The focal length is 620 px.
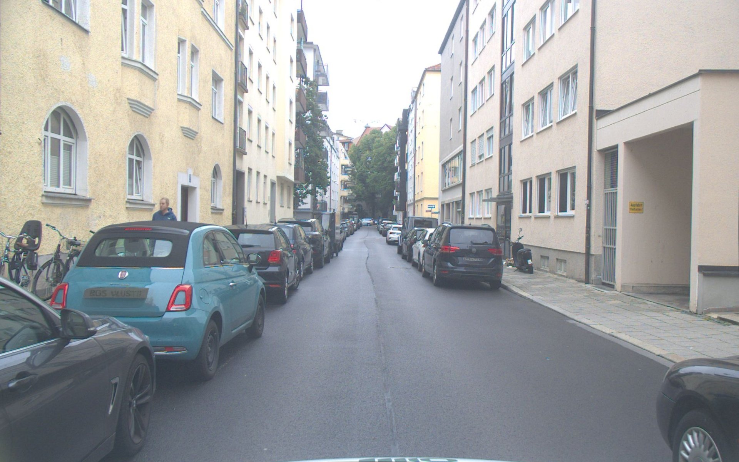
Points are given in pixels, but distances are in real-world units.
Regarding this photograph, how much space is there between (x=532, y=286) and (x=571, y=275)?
7.69ft

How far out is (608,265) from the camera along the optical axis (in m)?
15.8

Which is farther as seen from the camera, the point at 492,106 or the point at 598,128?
the point at 492,106

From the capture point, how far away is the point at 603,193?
15.9 meters

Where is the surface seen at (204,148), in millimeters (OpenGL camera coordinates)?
(-5938, 2603, -21605)

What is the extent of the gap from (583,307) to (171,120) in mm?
12309

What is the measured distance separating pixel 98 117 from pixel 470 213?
25078 mm

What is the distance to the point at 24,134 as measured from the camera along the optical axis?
10.2 m

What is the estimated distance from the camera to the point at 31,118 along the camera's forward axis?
10428 mm

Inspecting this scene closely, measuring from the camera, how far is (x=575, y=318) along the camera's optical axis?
36.5ft

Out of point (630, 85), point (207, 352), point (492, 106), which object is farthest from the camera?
point (492, 106)

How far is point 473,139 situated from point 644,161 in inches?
813

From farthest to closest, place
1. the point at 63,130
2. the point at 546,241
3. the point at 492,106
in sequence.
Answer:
1. the point at 492,106
2. the point at 546,241
3. the point at 63,130

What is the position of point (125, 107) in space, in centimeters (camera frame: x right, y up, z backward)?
(-583, 266, -1446)

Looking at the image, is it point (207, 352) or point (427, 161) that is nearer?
point (207, 352)

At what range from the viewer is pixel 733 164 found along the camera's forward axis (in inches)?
434

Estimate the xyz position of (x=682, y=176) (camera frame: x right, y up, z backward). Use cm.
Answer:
(708, 111, -1433)

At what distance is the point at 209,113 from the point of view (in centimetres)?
2216

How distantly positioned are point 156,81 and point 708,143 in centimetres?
1279

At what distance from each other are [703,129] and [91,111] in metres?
11.7

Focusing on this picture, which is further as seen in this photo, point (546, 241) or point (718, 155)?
point (546, 241)

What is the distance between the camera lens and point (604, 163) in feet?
51.1

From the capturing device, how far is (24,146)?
33.3ft
